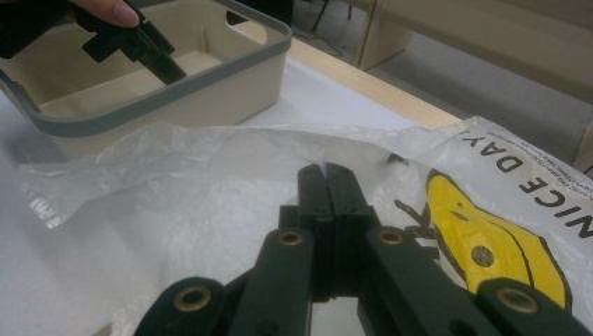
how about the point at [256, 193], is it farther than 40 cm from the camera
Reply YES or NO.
NO

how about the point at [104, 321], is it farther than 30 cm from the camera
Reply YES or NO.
NO

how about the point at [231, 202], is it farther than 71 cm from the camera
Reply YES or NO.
NO

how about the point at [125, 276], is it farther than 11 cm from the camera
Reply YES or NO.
YES

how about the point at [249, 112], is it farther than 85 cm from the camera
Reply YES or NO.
NO

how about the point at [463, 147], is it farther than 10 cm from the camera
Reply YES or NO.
YES

